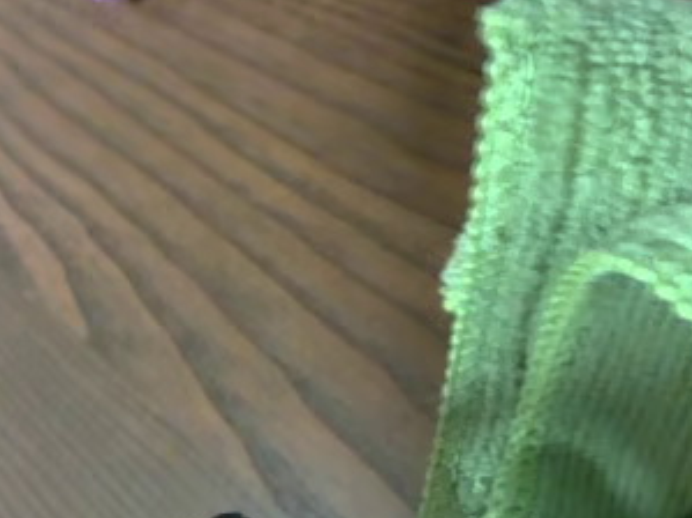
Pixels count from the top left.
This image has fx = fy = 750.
Please tell me the depth of pixel 380,387 as seen from the camera. Use inches. Answer in JSON. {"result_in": 6.1}
what is distance of pixel 239,389 to the camera
Use inches. Answer in JSON. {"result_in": 6.9}
Has pixel 635,52 got more than 6 inches of space between it and the camera? Answer in JSON. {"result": false}
So how far away from us is pixel 376,119 in this picture in inches? Answer in JSON. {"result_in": 7.0}
Distance from camera to pixel 362,63: does it exceed 10 inches? Answer in JSON. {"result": false}
